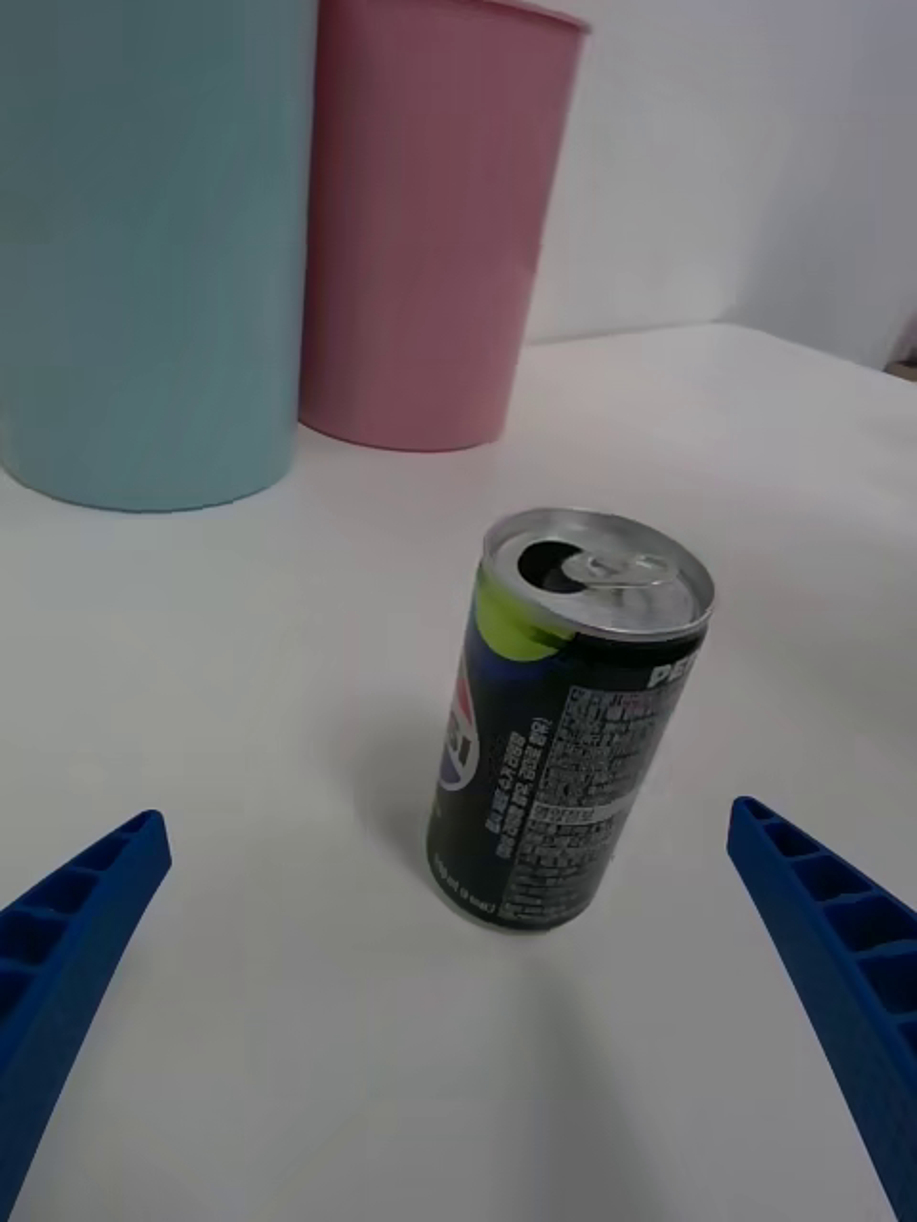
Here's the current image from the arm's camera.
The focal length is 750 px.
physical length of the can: 0.112 m
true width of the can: 0.049 m
